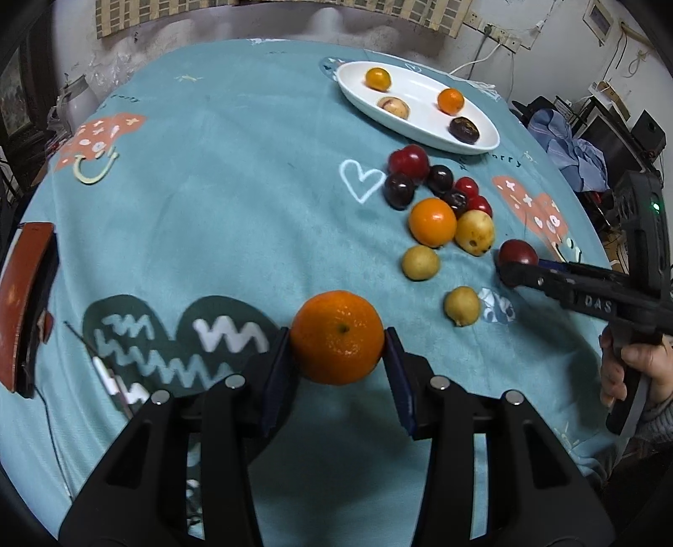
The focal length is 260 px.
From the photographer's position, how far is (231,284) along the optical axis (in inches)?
6.12

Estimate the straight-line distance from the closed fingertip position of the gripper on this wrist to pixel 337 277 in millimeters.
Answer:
51

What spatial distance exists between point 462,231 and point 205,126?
27.6 centimetres

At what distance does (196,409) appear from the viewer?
0.212 feet

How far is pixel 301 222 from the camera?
18.9 cm

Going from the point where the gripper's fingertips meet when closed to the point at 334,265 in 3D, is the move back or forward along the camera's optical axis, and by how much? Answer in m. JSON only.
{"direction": "forward", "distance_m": 0.047}

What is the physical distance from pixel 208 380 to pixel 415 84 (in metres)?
0.508

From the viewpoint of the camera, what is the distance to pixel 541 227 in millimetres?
259

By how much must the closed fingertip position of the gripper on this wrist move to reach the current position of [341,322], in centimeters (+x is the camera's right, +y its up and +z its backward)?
(0.2, 1.2, 2.4)

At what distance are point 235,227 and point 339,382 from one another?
129 millimetres

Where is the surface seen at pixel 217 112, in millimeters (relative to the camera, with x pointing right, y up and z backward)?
(-137, 178, -236)

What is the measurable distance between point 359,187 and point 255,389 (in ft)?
0.617

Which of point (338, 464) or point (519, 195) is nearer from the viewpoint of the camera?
point (338, 464)

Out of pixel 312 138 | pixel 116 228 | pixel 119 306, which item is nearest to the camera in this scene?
pixel 119 306

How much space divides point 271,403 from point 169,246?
140 mm

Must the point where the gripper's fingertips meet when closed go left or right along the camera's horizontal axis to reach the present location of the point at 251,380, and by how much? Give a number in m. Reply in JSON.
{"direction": "left", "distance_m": 0.028}

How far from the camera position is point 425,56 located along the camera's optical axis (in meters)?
0.797

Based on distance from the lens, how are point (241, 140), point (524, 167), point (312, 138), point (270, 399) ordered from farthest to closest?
point (524, 167) > point (312, 138) > point (241, 140) > point (270, 399)

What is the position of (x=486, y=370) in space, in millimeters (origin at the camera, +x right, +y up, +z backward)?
(114, -78, -160)

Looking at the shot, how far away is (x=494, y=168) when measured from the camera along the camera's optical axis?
0.993ft

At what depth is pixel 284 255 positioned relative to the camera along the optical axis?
0.174 m

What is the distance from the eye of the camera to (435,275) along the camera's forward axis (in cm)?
19.1

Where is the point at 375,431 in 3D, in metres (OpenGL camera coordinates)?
(0.023, -0.097, -0.129)

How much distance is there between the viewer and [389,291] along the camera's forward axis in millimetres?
177

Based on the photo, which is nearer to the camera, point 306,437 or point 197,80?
point 306,437

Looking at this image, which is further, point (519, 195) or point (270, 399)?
point (519, 195)

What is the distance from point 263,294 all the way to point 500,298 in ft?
0.640
